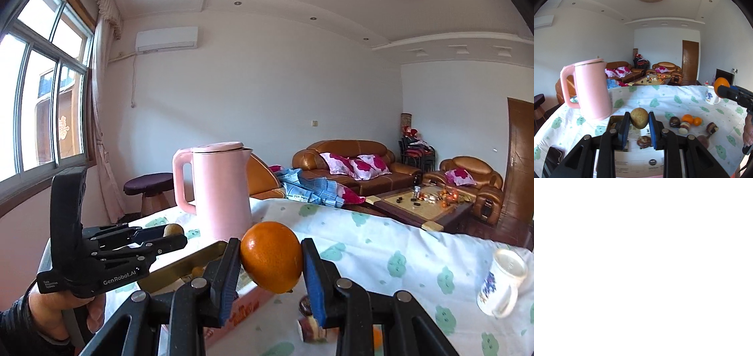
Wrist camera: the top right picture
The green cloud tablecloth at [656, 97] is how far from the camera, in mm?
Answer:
463 millimetres.
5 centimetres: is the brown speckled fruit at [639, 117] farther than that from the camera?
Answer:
Yes.
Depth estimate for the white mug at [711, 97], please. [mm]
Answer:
403 millimetres.
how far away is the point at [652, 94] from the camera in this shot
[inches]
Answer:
18.5 inches.
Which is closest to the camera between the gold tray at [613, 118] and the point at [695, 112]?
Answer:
The gold tray at [613, 118].
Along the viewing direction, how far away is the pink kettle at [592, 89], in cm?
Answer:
25.8 centimetres.
